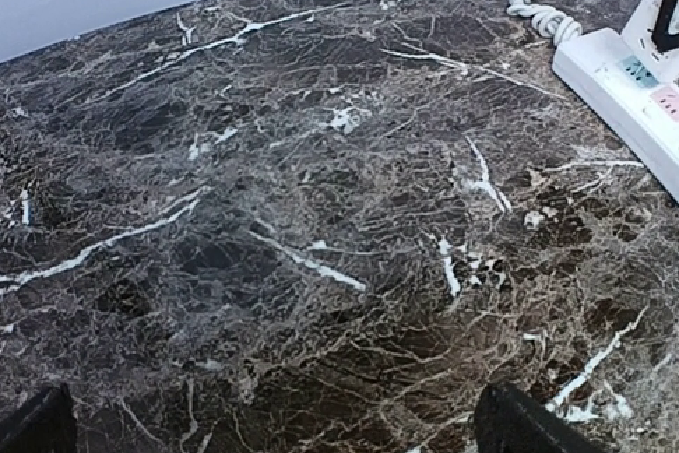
[INFO] side shift to align with the power strip @ 662,125: 29.0 cm right
[INFO] the power strip @ 662,125 above/below tool axis (wrist cam): 0.3 cm up
[INFO] gripper approach offset of the power strip @ 662,125: 20.3 cm
